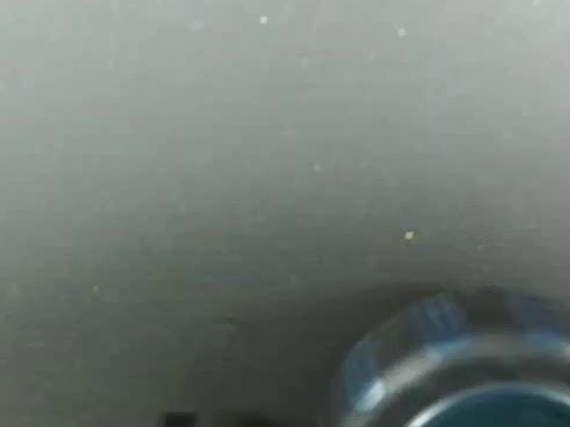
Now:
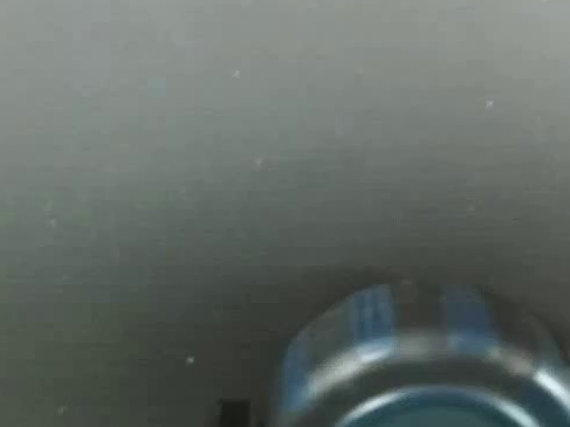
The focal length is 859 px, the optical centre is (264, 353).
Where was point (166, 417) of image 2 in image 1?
out of view
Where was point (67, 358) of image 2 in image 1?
out of view
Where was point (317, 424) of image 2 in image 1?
moved
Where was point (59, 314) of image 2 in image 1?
out of view
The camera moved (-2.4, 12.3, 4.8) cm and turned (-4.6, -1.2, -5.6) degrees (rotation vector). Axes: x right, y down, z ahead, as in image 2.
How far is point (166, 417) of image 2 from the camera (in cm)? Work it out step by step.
In image 1: out of view, so can't triangulate
Estimated depth ~ 18.8 cm
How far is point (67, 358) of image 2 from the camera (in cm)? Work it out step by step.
In image 1: out of view, so can't triangulate
Estimated depth ~ 18.5 cm
